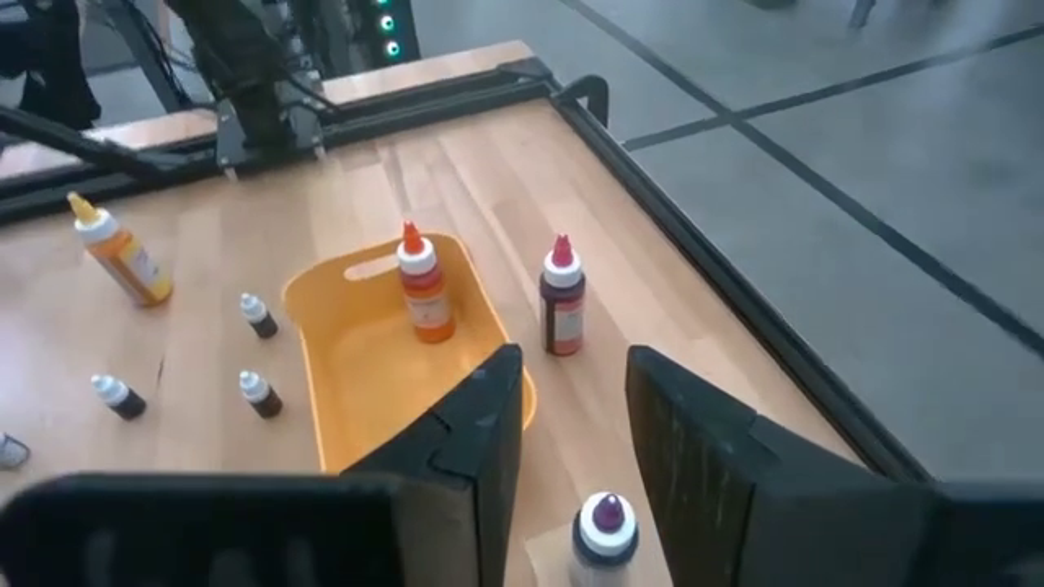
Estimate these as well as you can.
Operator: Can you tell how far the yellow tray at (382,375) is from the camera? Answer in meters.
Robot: 0.434 m.
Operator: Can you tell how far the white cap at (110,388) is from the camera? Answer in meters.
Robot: 0.400 m.
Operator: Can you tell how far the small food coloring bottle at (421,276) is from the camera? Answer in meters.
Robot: 0.403 m.
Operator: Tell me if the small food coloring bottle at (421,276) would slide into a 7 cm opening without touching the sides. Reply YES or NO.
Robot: YES.
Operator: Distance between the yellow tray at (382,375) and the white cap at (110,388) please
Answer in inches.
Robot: 8.0 in.
